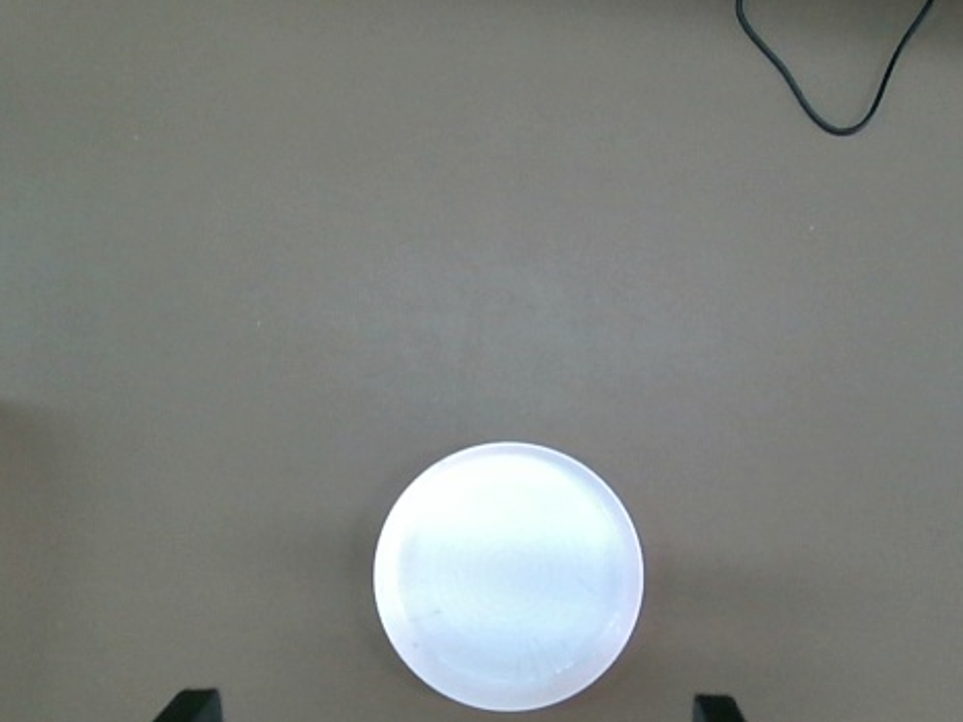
Please work out how wide the empty pale pink plate is. Round it. Tell me briefly. The span of the empty pale pink plate from edge to edge is 7 in.
Where along the depth axis is the empty pale pink plate, counting from the camera? Round it. Tell me briefly. Looking through the camera, the empty pale pink plate is about 22 in away.
